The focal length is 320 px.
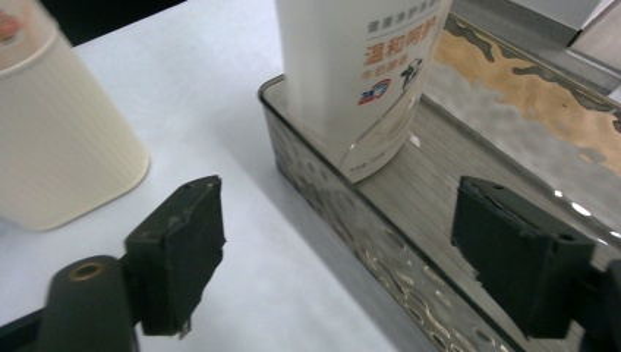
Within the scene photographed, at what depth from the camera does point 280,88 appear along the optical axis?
0.194 m

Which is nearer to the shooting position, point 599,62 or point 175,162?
point 175,162

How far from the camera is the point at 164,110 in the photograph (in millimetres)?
288

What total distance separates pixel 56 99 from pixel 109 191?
8.2cm

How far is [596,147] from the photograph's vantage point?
0.640ft

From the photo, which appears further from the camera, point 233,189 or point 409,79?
point 233,189

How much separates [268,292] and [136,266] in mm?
147

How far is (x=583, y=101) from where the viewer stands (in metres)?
0.188

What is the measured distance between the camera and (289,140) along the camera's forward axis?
0.611ft

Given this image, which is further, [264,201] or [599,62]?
[599,62]

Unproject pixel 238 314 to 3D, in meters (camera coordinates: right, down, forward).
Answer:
(-0.044, 0.085, 0.194)

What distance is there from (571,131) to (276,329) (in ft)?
0.730

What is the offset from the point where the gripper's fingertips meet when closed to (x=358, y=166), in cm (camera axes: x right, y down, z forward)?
(2.3, -1.3, 10.2)

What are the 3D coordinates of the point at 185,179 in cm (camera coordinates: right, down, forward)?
(-9.7, 0.3, 24.8)

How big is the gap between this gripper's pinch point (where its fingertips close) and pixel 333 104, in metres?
0.062

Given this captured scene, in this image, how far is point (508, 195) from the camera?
8.4 centimetres

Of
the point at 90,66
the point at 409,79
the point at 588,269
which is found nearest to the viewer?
the point at 588,269

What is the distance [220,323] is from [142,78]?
0.246 meters

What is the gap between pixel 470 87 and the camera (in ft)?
0.803

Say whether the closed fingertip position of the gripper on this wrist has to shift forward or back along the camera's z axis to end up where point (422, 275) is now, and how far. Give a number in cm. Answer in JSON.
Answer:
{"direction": "forward", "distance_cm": 2.8}

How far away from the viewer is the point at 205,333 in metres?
0.189

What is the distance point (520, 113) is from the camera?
0.223 m

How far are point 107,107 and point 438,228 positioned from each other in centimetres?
23.5

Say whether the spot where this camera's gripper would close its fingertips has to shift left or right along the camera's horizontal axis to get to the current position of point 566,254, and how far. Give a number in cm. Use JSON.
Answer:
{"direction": "right", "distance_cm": 4.4}

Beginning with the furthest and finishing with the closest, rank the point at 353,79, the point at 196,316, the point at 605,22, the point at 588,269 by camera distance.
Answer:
the point at 605,22, the point at 196,316, the point at 353,79, the point at 588,269

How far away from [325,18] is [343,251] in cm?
14.4

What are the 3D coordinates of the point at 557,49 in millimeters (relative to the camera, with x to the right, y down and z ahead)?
(982, -502, 1255)
